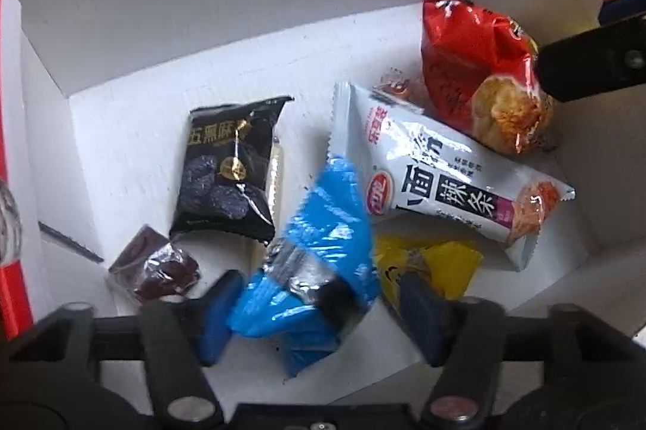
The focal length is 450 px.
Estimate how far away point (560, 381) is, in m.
0.06
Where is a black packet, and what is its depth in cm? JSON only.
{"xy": [222, 192], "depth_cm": 18.5}
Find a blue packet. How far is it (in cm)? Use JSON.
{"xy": [315, 287], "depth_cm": 13.1}
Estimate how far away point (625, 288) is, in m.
0.16
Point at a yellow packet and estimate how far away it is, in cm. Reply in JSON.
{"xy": [448, 265], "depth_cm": 18.4}
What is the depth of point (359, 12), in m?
0.27
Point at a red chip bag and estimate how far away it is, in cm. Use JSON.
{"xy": [481, 82], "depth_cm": 19.3}
